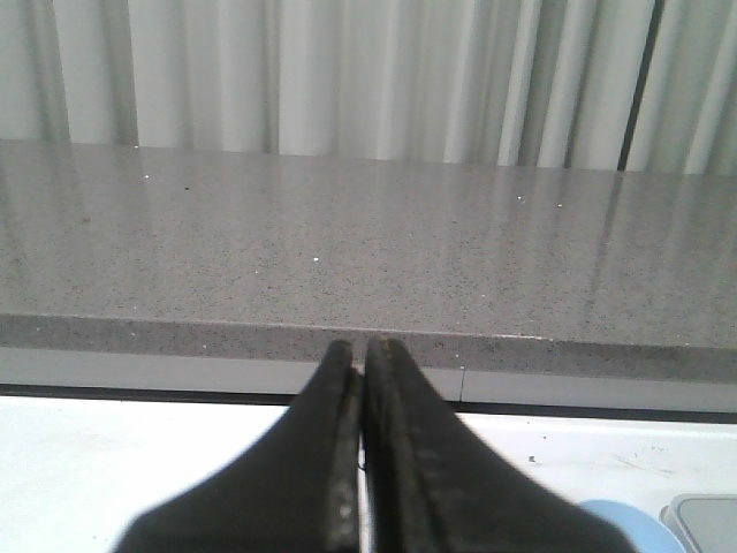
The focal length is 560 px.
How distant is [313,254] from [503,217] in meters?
0.314

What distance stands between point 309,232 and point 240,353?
0.244m

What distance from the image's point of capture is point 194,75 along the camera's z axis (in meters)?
1.123

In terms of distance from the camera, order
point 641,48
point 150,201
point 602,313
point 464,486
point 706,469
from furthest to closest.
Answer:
1. point 641,48
2. point 150,201
3. point 602,313
4. point 706,469
5. point 464,486

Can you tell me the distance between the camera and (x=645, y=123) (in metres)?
1.093

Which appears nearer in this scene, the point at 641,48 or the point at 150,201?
the point at 150,201

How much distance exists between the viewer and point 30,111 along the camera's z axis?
1.139 m

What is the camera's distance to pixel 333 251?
2.320ft

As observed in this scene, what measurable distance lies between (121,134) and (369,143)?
51.2cm

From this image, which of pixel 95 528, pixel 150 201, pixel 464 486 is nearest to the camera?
pixel 464 486

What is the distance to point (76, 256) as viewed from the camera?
26.06 inches

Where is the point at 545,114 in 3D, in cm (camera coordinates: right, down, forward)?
(34.4, -26.7, 111.1)

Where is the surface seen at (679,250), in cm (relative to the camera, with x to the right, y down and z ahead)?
(41.3, 0.0, 75.8)

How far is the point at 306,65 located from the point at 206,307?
0.642 m

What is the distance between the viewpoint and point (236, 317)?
0.555m

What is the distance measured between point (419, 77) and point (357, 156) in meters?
0.199

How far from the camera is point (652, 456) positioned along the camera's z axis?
21.19 inches

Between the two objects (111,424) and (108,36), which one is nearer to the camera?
(111,424)

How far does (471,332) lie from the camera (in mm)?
547

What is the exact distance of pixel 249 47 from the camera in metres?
1.078

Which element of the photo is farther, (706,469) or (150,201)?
(150,201)

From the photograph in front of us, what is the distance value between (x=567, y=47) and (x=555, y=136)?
0.535ft

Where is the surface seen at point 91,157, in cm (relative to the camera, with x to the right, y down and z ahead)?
(-51.2, -17.3, 104.9)
